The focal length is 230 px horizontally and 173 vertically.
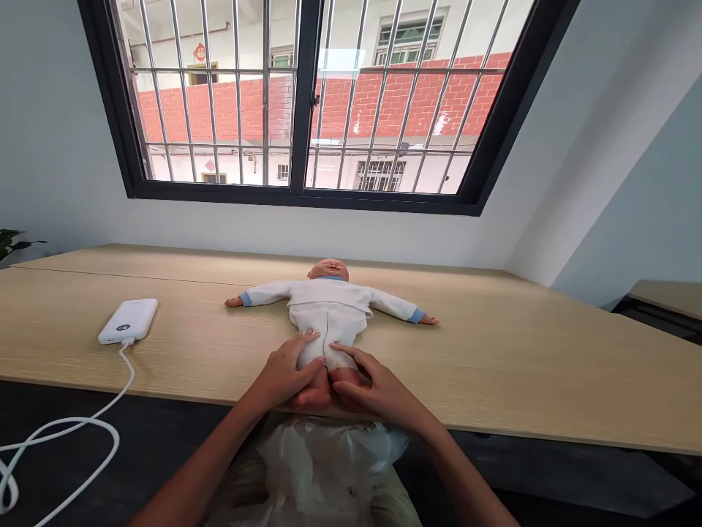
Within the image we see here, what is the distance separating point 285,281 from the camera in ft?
1.857

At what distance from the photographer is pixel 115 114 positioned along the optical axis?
65.3 cm

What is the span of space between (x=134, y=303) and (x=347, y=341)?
465mm

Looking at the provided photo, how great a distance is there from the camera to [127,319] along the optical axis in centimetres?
36.1

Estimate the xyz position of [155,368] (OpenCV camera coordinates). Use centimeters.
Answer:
(-30.2, 21.8, 30.2)

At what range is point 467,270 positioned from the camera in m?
1.160

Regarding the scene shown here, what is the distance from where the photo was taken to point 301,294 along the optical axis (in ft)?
1.717

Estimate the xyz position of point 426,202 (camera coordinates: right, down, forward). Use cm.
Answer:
(31.5, -35.3, 111.2)

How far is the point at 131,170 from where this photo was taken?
0.741 metres

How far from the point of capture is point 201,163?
465.0cm

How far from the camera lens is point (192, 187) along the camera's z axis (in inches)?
31.07

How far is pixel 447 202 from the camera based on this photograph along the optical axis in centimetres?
106.5

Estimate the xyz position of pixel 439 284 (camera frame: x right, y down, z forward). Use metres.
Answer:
(0.330, 0.108, 1.003)

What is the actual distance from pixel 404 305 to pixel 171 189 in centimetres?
100.4

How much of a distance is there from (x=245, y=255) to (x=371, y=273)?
2.156 feet

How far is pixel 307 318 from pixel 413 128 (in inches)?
178.07

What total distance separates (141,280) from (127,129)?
74.8 centimetres
